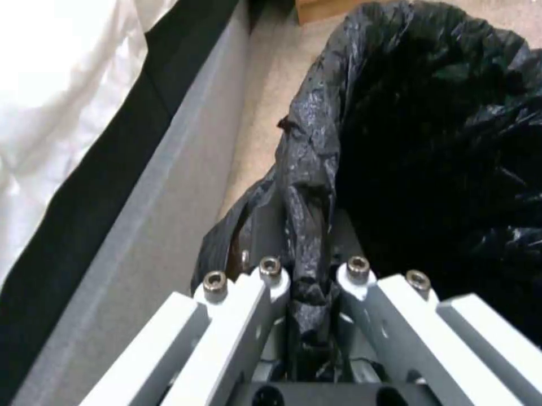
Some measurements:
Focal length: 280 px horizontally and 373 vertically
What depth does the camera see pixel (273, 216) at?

It's roughly 109 mm from the lens.

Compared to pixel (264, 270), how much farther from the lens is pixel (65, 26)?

Pixel (65, 26) is 184 mm farther back.

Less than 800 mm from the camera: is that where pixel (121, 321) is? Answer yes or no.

yes

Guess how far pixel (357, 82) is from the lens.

Around 146 mm.

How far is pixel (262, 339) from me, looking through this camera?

Around 86 mm.

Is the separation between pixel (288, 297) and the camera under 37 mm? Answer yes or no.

no

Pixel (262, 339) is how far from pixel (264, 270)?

That's roughly 16 mm.

